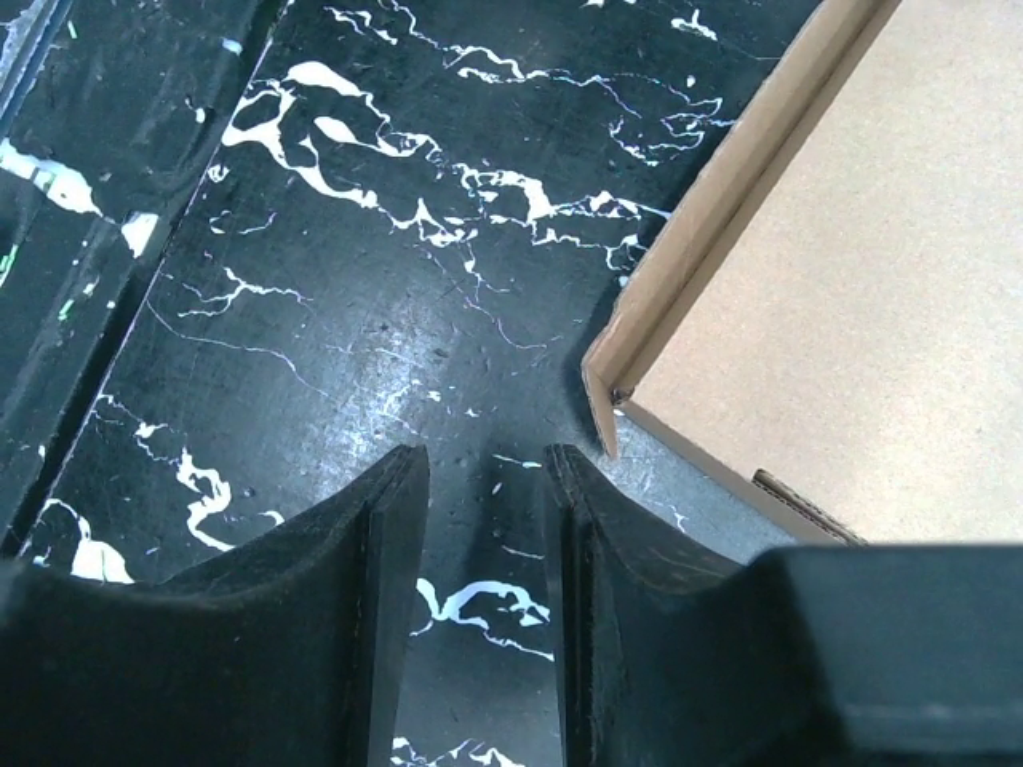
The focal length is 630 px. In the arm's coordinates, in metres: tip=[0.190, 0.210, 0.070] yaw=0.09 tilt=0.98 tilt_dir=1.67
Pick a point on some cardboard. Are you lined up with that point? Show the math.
Cardboard: at (816, 331)
Spot straight below the gripper: (486, 458)
Gap right in the image: about 0.093 m
Gap up in the image: about 0.035 m
Image right, in the arm's axes = (cos(yaw), sin(yaw)) = (cos(0.09), sin(0.09)) = (0.996, 0.090)
Image up, in the arm's axes = (-sin(yaw), cos(yaw)) = (-0.090, 0.996)
Move = gap right * image right + gap up * image up = 0.093 * (0.996, 0.090) + 0.035 * (-0.090, 0.996) = (0.089, 0.043) m
Goal = tip + move = (0.190, 0.210) + (0.089, 0.043) = (0.279, 0.253) m
Distance to move = sqrt(0.089^2 + 0.043^2) = 0.099 m
Lined up (within 0.02 m)? 0.099 >= 0.02, so no
